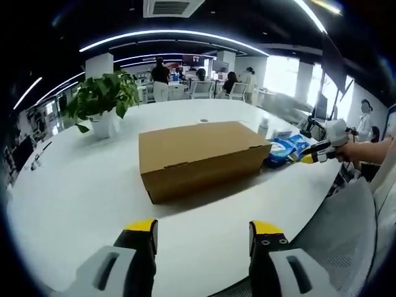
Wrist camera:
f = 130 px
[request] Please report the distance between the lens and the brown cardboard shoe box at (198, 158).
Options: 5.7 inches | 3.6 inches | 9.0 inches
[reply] 9.0 inches
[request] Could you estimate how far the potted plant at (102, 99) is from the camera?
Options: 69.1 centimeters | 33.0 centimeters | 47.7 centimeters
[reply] 33.0 centimeters
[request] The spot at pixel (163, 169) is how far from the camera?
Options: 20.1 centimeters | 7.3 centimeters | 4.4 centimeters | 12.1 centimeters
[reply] 20.1 centimeters
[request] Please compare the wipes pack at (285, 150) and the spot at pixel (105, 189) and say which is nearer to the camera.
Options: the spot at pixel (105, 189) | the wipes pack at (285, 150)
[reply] the spot at pixel (105, 189)
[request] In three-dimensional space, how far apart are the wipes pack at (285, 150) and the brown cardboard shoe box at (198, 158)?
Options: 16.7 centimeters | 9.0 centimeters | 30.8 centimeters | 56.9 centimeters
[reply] 30.8 centimeters
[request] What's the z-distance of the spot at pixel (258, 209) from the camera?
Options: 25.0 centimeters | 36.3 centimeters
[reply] 25.0 centimeters
